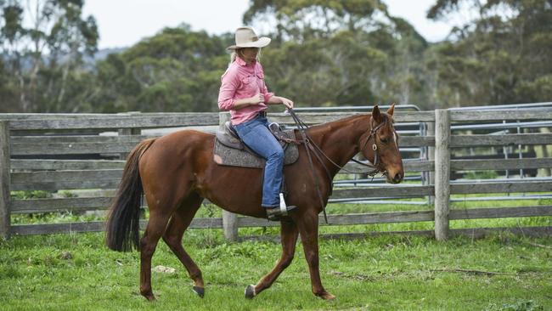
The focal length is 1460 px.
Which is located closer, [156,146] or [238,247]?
[156,146]

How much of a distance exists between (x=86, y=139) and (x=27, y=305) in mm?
9488

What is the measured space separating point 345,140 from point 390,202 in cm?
1052

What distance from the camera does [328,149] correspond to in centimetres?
1484

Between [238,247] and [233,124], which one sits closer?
[233,124]

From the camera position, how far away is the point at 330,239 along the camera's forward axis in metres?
20.5

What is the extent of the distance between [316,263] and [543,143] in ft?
25.1

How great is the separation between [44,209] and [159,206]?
5681 millimetres

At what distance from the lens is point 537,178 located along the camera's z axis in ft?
73.9

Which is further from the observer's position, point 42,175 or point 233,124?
point 42,175

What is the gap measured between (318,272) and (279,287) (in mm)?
1205

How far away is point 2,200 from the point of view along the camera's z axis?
19.0m

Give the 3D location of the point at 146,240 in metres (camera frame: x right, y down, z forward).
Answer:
(-1.29, 0.85, 14.47)

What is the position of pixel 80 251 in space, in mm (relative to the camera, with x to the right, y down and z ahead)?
(-2503, 1222, 18641)

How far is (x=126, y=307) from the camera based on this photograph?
13766 mm

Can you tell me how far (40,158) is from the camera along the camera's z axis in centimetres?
2920

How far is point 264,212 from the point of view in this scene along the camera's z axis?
14.9 metres

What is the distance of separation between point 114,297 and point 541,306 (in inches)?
166

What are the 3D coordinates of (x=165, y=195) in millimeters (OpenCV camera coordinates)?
(-1096, 391, 14422)

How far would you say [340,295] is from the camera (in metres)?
14.7

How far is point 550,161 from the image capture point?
2123cm
